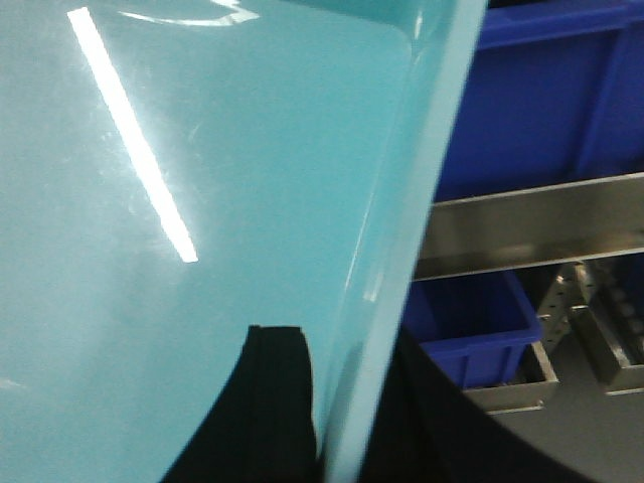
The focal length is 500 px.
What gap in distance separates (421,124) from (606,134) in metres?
0.370

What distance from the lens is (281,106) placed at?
17.4 centimetres

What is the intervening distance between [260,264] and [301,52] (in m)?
0.074

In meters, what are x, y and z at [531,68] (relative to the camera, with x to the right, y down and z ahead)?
(0.155, -0.115, 0.370)

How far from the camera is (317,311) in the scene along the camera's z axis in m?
0.166

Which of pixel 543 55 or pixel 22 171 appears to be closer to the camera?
pixel 22 171

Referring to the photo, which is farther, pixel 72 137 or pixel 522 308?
pixel 522 308

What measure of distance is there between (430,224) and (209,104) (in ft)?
1.040

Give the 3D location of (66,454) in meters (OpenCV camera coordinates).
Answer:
(-0.081, 0.073, 0.160)

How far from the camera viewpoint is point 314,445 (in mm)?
75

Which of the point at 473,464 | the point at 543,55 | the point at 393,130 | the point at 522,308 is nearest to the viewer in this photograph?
the point at 473,464

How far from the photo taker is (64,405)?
6.38 inches

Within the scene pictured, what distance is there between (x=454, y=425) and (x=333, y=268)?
0.328ft

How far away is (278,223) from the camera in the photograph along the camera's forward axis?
17.1 cm

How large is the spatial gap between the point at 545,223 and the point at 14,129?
42.1 centimetres

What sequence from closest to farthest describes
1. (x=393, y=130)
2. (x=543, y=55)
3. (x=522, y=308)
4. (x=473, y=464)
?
(x=473, y=464) < (x=393, y=130) < (x=543, y=55) < (x=522, y=308)

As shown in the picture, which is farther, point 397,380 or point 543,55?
point 543,55

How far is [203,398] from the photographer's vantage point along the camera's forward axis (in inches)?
6.38

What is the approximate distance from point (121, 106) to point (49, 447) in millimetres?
115

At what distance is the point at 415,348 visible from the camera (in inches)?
3.58

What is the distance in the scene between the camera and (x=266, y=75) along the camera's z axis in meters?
0.173

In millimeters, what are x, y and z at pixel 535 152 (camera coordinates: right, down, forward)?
(183, -62, 429)

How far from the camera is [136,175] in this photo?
17.0 centimetres
